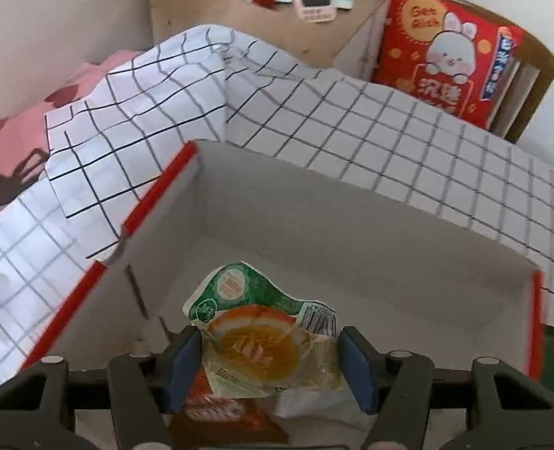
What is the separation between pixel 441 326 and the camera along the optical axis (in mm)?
318

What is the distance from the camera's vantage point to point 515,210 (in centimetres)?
42.2

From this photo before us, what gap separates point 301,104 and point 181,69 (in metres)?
0.161

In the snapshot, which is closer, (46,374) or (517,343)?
(46,374)

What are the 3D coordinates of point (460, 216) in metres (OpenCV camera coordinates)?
(0.201, -0.010, 0.408)

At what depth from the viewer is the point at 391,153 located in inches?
18.11

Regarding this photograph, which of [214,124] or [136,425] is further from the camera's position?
[214,124]

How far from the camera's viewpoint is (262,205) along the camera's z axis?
0.309 m

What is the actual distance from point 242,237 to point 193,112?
182mm

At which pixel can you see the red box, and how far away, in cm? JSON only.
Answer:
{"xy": [328, 225], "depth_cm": 29.9}

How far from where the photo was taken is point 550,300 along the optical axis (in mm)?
348

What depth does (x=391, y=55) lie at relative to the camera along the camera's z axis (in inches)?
35.88

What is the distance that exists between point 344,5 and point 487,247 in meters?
0.587

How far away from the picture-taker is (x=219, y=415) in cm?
21.9

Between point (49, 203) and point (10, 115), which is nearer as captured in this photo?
point (49, 203)

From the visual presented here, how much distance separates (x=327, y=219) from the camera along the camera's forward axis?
0.297 metres

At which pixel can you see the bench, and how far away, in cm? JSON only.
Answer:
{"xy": [462, 160], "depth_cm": 46.6}

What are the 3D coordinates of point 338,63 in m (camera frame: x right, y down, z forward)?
(0.101, -0.262, 0.609)

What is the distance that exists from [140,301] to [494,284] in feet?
0.868
